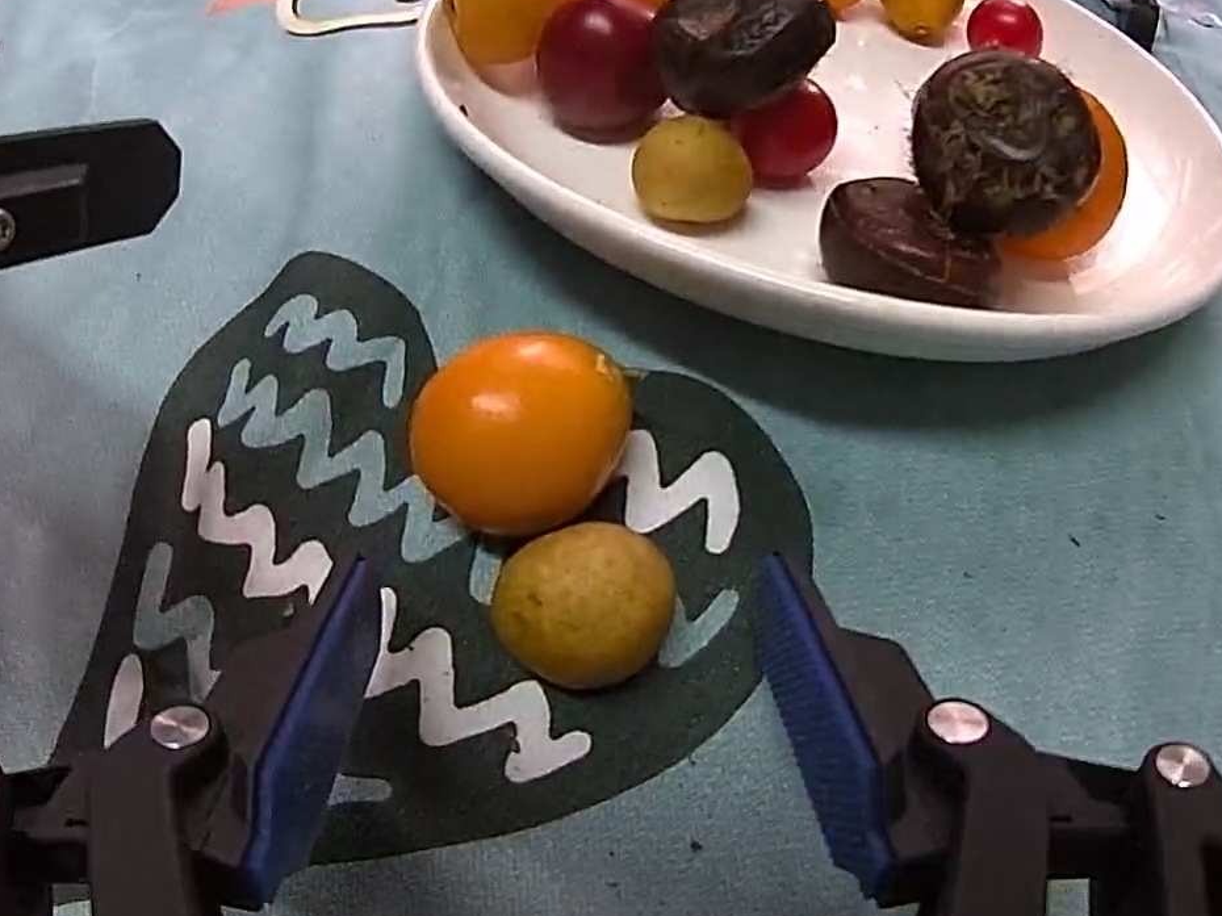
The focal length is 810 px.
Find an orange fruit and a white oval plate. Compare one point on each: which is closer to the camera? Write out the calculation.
Orange fruit: pixel (520, 426), depth ≈ 12.9 cm
White oval plate: pixel (1177, 237), depth ≈ 17.5 cm
Depths: 12.9 < 17.5
Closer to the camera: orange fruit
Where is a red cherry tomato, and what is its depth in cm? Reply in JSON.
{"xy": [791, 130], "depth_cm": 18.8}
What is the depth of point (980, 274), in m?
0.15
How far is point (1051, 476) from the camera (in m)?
0.15
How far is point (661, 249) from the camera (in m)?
0.14
